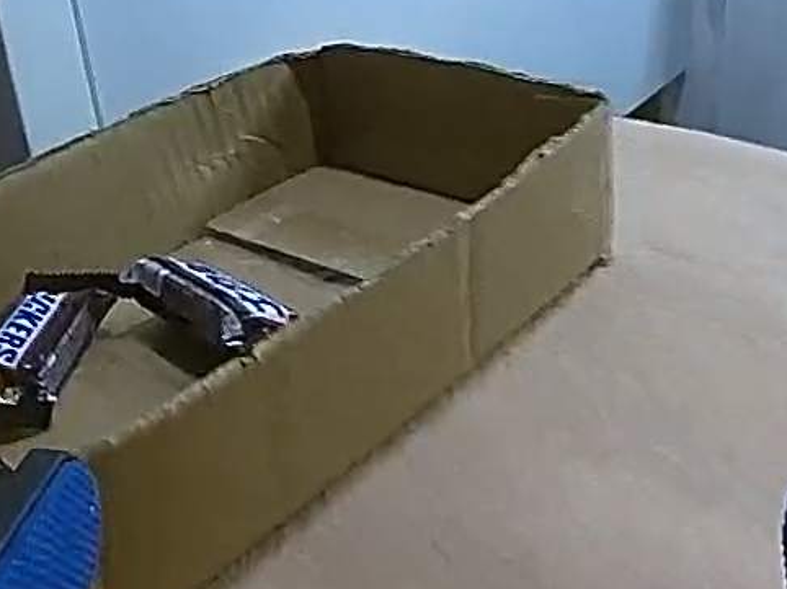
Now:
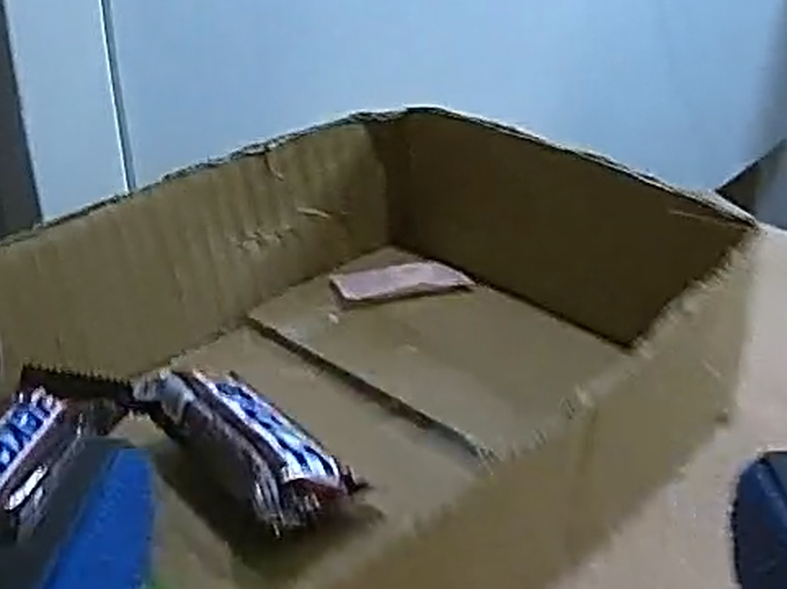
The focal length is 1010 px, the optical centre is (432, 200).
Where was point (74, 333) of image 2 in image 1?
[66, 246]
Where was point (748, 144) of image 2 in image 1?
[648, 76]
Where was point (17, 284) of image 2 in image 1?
[13, 210]
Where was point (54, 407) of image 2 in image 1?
[57, 298]
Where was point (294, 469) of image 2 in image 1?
[253, 312]
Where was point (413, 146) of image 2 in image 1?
[330, 77]
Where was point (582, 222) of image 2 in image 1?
[472, 118]
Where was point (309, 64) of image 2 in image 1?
[238, 20]
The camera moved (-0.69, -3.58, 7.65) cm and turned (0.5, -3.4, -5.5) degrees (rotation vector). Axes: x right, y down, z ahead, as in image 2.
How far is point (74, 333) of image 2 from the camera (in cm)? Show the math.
Match in image 1: (66, 246)
Lens distortion: too large to triangulate
Depth ≈ 31.5 cm
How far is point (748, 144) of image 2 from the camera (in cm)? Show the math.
Match in image 1: (648, 76)
Lens distortion: too large to triangulate
Depth ≈ 79.4 cm
